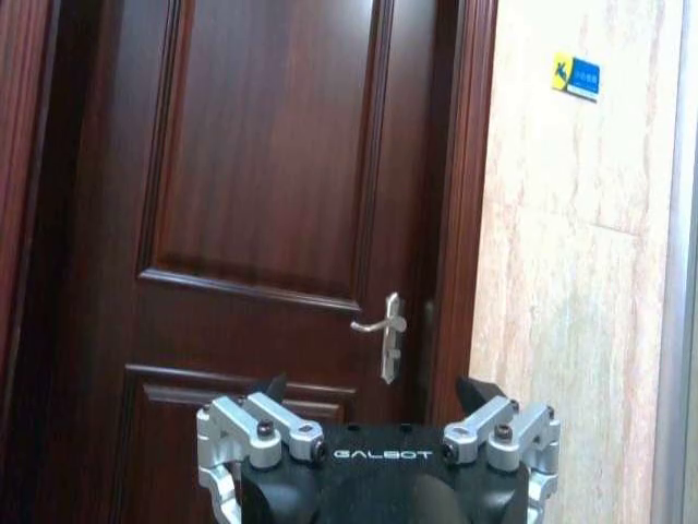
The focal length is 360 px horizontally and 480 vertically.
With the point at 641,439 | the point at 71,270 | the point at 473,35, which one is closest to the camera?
the point at 71,270

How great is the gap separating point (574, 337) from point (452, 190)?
1.154 ft

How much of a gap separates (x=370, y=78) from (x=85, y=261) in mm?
607

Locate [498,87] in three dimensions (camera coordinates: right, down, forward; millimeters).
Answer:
(293, -272, 725)

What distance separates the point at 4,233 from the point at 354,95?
1.990 feet

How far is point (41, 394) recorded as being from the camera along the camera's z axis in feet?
1.92

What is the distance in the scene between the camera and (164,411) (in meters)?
0.64

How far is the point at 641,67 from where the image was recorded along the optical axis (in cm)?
80.7

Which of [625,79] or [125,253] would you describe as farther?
[625,79]

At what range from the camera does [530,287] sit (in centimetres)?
71.8

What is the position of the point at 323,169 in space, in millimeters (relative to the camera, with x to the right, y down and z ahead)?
(-66, -147, 730)

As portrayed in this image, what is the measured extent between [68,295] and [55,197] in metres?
0.13

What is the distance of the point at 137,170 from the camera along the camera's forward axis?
652mm

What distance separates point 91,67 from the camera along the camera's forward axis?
0.64 m

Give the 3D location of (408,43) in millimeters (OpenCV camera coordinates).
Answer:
(117, -367, 782)

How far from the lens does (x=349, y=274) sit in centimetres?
73.2

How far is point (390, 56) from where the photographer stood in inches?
30.40

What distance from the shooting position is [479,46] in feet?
2.29

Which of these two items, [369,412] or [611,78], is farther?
[611,78]

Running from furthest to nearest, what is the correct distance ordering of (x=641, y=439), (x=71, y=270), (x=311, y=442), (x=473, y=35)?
(x=641, y=439) → (x=473, y=35) → (x=71, y=270) → (x=311, y=442)

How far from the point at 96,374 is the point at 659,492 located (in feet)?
3.71

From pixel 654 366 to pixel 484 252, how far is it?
17.64 inches

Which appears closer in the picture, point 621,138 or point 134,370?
point 134,370
